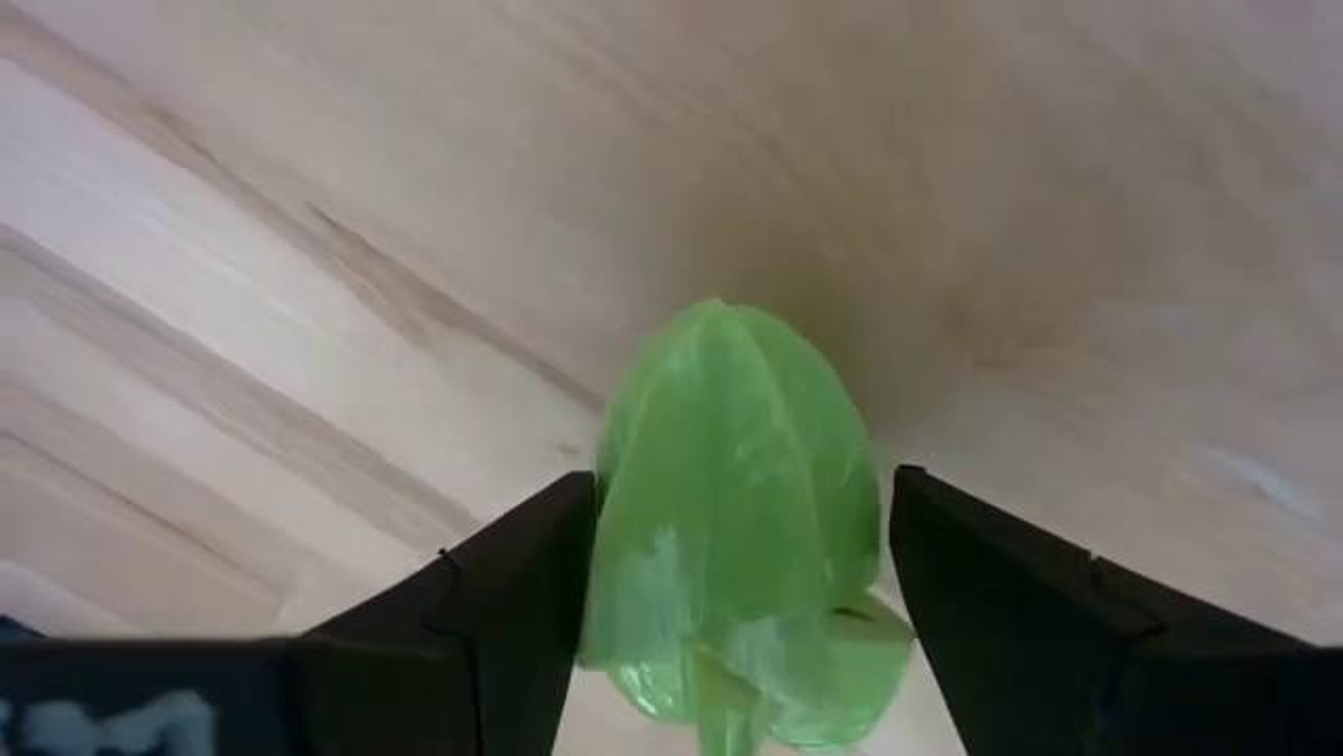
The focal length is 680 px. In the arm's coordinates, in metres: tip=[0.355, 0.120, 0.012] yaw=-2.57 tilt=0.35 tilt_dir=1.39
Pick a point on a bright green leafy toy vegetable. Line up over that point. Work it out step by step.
Bright green leafy toy vegetable: at (743, 639)
Where the gripper would land: (738, 497)
Error right in the picture ~ 0.006 m
Error up in the picture ~ -0.002 m
Picture right, in the arm's axes = (cos(yaw), sin(yaw)) = (cos(-2.57), sin(-2.57)) = (-0.841, -0.541)
Picture up, in the arm's axes = (-sin(yaw), cos(yaw)) = (0.541, -0.841)
Move = error right * picture right + error up * picture up = 0.006 * (-0.841, -0.541) + (-0.002) * (0.541, -0.841) = (-0.006, -0.002) m
Goal = tip + move = (0.355, 0.120) + (-0.006, -0.002) = (0.349, 0.118) m
Distance to move = sqrt((-0.006)**2 + (-0.002)**2) = 0.006 m
Lined up before the move (within 0.02 m)? 0.006 < 0.02, so yes
